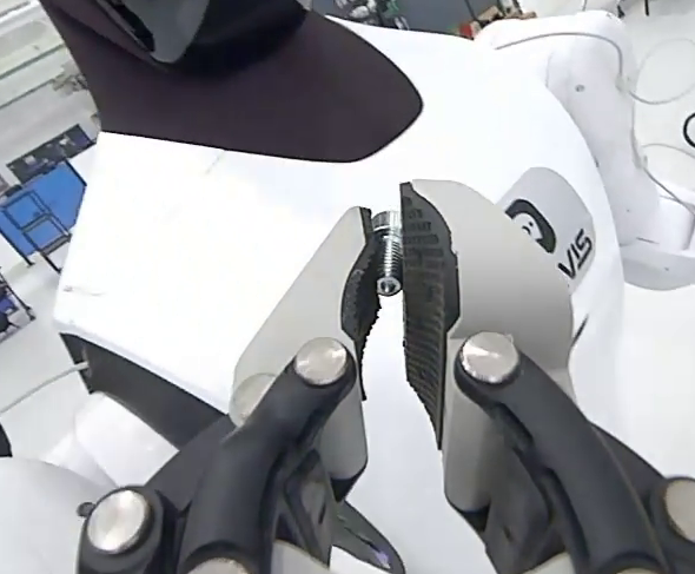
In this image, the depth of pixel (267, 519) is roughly 0.072 m.
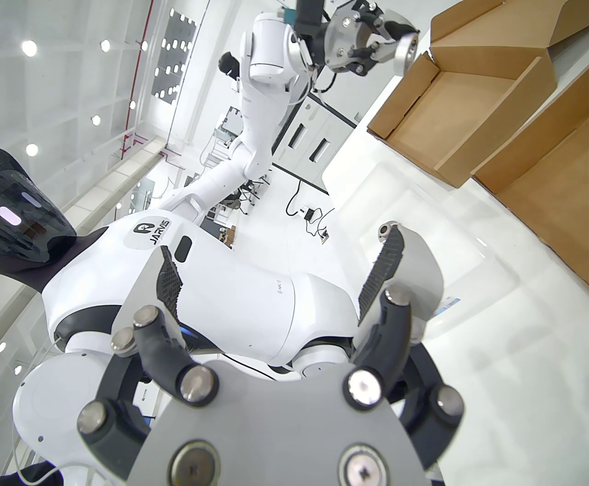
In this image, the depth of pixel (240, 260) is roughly 0.508 m.
